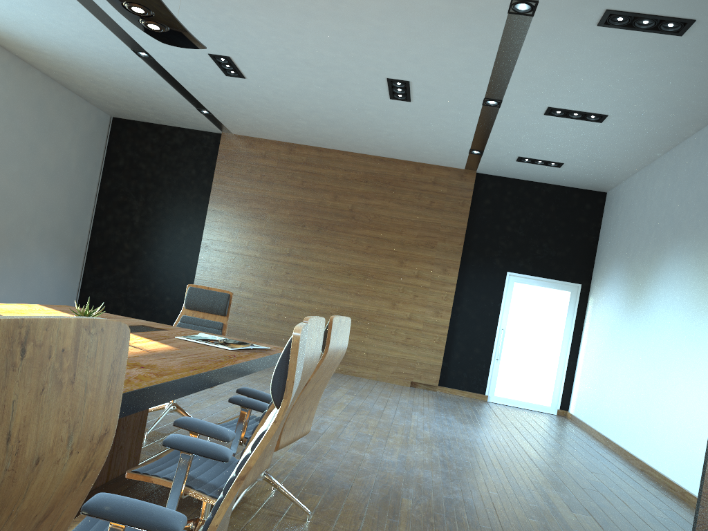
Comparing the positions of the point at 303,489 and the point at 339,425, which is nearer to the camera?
the point at 303,489

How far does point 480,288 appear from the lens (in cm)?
1015

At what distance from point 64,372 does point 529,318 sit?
9.87 m

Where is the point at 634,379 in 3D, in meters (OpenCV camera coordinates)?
(3.32, 1.02, 7.24)

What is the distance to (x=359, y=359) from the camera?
33.6 ft

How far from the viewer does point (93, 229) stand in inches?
432

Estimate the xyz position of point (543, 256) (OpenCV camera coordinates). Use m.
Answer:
(3.11, -0.62, 10.06)

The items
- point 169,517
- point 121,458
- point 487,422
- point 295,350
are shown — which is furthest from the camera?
point 487,422

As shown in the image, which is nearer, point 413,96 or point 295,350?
point 295,350

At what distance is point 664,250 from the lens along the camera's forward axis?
7.04m

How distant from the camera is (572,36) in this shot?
16.7ft

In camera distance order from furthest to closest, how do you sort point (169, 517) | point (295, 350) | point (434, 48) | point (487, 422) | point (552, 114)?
point (487, 422) → point (552, 114) → point (434, 48) → point (295, 350) → point (169, 517)

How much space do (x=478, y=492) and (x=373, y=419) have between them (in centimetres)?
227

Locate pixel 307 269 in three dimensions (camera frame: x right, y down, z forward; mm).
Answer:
(-792, -404, 10392)

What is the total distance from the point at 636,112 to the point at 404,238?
14.6 ft

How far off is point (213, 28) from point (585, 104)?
3959 mm

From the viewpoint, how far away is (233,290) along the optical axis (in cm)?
1053

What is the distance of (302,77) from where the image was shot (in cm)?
722

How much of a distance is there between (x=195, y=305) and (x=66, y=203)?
6.48 meters

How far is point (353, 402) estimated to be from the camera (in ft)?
24.6

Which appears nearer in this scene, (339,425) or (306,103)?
(339,425)

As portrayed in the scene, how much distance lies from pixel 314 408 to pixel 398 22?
3636 millimetres

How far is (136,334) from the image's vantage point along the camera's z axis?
3.58 metres
